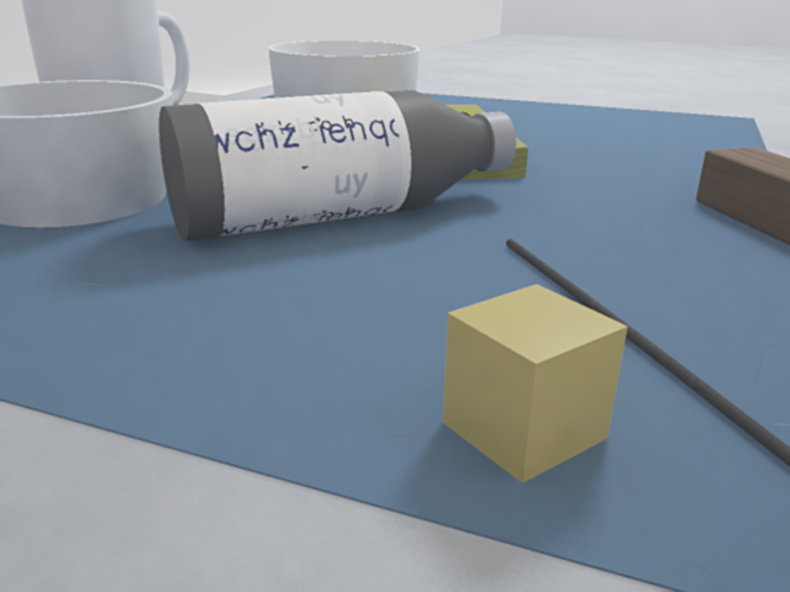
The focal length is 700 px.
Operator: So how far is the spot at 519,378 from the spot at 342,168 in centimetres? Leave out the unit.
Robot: 17.3
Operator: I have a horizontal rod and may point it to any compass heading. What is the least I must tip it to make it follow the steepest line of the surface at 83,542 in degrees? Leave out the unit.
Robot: 0
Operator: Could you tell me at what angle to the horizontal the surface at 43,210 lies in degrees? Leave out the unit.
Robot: 76
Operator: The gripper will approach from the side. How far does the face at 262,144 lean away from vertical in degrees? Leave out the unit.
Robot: 32
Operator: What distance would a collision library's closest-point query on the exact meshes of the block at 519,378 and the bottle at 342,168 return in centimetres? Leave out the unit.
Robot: 14.0
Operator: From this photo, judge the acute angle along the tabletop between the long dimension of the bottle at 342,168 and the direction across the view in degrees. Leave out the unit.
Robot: 26
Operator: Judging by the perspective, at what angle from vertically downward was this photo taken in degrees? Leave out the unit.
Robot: 65
